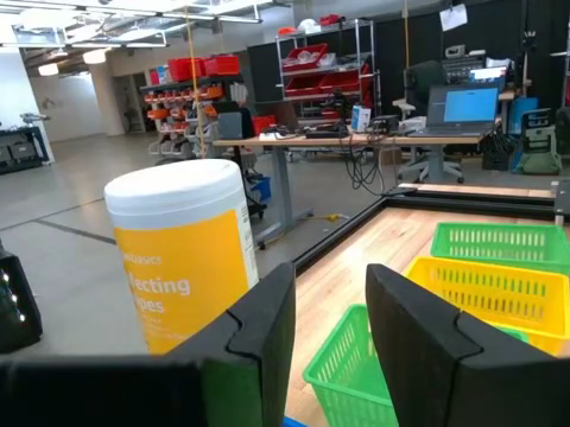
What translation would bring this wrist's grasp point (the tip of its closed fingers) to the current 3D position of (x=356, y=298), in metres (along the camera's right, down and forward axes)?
(0.079, 0.089, 0.381)

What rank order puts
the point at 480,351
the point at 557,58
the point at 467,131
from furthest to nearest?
the point at 557,58, the point at 467,131, the point at 480,351

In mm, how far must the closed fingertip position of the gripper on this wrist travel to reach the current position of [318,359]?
225

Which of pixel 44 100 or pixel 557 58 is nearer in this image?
pixel 557 58

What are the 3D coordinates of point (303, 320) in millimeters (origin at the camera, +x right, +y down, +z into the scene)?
(22, 129, 460)

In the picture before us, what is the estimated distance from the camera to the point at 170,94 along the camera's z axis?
3.37 meters

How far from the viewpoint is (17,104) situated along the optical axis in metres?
5.52

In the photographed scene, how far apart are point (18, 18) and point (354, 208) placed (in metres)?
5.07

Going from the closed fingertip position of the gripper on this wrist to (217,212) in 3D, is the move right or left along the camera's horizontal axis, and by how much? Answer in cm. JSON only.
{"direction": "left", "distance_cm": 6.3}

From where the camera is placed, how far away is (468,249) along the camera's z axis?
546 millimetres

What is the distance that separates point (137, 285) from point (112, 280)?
2561 millimetres

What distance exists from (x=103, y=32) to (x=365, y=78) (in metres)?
3.57

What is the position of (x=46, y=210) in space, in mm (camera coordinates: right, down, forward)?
(-2627, -32, 4305)

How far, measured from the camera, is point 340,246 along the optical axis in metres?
0.65

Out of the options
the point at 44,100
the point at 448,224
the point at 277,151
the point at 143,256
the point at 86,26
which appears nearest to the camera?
the point at 143,256

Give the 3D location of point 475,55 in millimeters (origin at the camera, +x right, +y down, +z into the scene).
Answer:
(1954, -1625, 3865)

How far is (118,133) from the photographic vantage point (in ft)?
19.35

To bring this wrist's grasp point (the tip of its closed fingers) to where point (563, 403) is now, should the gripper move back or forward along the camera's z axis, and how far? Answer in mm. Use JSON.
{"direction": "back", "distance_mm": 72}

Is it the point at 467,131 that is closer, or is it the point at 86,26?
the point at 467,131

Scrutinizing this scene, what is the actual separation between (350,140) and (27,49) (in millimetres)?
5498

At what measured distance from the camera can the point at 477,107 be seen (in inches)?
83.32

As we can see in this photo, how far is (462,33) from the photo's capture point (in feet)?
12.69

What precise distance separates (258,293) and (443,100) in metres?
2.39

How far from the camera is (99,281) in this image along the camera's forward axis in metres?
2.60

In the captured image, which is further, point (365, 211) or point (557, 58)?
point (557, 58)

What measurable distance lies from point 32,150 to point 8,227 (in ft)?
6.92

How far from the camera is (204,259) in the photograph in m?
0.28
